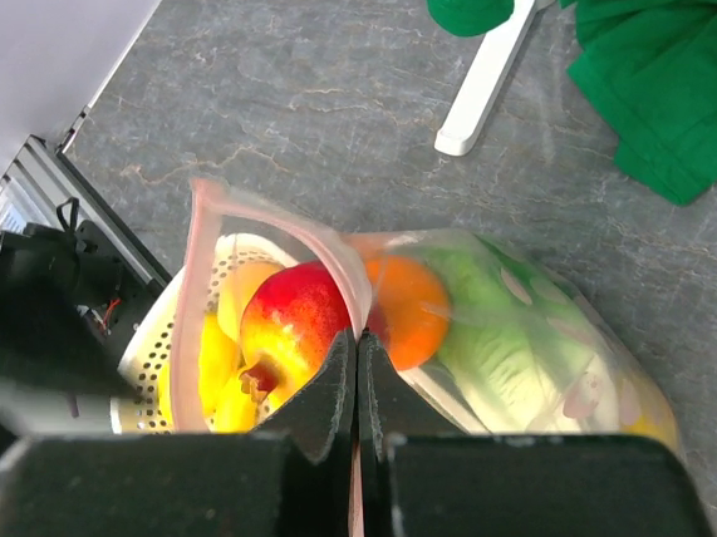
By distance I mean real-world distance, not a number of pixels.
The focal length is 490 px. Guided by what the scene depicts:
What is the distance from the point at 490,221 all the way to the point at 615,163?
11.2cm

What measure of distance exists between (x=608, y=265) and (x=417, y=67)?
0.884 ft

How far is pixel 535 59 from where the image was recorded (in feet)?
1.479

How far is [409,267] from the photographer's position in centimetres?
27.8

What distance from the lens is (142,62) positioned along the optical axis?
677 mm

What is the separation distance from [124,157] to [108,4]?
0.786 feet

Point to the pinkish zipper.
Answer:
(271,216)

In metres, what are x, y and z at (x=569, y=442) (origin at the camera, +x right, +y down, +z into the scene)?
(0.015, 0.012, 0.034)

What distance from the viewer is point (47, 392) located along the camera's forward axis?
0.190 meters

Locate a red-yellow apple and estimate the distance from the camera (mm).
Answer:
(295,331), 222 mm

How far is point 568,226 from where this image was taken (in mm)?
412

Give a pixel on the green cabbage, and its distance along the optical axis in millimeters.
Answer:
[506,338], 280 millimeters

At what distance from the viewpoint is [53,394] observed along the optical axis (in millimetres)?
193

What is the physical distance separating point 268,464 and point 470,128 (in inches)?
17.56

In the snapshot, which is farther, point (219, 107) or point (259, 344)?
point (219, 107)

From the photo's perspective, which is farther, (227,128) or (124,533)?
(227,128)

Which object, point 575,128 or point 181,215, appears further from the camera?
point 181,215

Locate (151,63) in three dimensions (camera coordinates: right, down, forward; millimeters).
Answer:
(-281, -278, 669)

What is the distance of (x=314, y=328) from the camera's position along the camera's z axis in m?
0.222

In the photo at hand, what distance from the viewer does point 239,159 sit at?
57.2 centimetres
